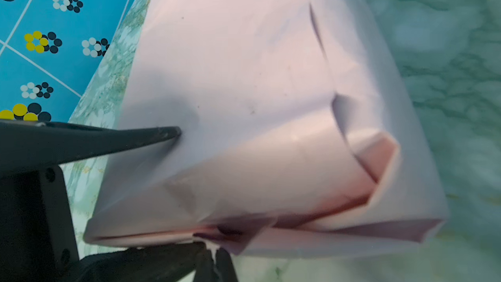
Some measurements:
State the lateral offset of the paper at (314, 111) with respect to the gripper tips. Use a full sentence. -> The left-right offset of the paper with respect to the end effector is 2.7 cm right.
